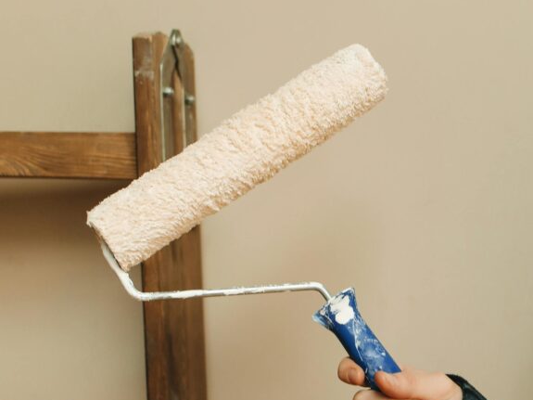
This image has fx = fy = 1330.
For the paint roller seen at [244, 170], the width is 10.1 inches.
